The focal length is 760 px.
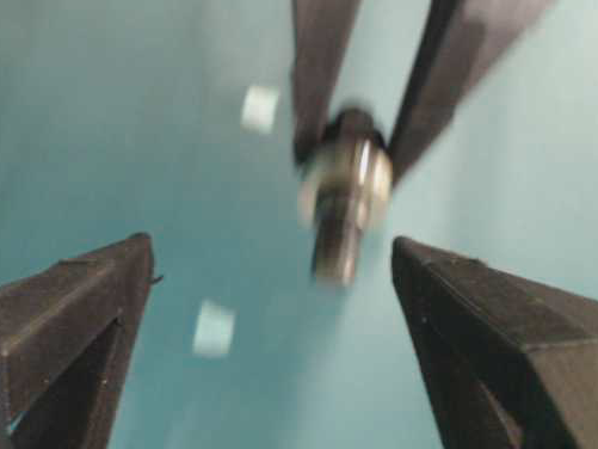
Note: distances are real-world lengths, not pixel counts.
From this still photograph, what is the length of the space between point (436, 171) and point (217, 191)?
0.08 metres

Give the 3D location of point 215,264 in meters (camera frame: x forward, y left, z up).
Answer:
(0.232, 0.025, -0.012)

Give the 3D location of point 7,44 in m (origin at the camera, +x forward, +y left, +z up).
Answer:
(0.239, 0.092, 0.057)

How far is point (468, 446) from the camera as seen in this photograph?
0.13 metres

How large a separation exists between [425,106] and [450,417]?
0.231 feet

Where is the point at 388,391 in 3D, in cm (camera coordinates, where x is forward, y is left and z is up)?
(23.4, -2.8, -5.1)

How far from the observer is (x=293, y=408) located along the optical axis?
0.22m

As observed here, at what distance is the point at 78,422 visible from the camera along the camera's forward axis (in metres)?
0.12

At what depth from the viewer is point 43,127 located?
9.15 inches

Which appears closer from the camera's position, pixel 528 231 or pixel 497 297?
pixel 497 297

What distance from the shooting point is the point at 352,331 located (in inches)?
9.36

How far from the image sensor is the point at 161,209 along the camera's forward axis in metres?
0.23

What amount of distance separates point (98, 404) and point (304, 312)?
11.5cm

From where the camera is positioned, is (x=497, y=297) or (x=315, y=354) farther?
(x=315, y=354)

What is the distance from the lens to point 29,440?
0.383 feet

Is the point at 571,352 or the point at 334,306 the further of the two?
the point at 334,306

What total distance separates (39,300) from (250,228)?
139 mm

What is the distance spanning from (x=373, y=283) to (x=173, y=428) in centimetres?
7.8

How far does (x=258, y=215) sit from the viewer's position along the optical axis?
243 millimetres

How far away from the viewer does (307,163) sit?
0.19 metres

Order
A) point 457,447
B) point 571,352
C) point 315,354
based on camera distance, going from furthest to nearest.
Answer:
point 315,354
point 457,447
point 571,352

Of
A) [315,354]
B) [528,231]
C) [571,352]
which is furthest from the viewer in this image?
[528,231]

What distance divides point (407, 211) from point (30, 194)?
12.2cm
